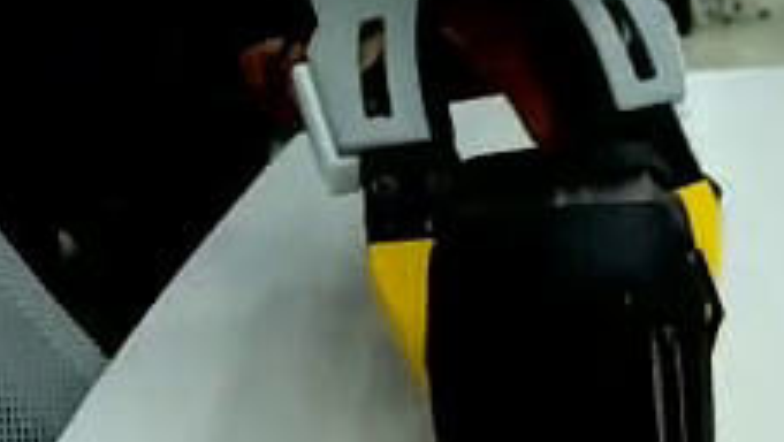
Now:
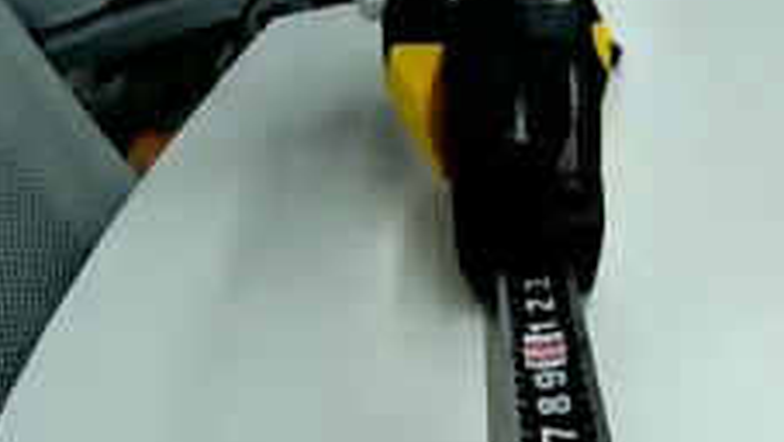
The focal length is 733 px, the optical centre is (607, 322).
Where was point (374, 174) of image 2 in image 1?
[381, 390]
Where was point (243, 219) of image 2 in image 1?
out of view
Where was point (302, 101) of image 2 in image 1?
[309, 257]
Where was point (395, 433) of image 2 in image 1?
out of view
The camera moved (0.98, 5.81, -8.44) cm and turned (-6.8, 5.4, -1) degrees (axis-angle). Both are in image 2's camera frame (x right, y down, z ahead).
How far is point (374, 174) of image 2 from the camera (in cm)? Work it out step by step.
Match in image 1: (381, 390)
Lens distortion: too large to triangulate
Depth ≈ 30.6 cm
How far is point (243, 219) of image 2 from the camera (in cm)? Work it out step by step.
Match in image 1: out of view, so can't triangulate
Depth ≈ 28.0 cm
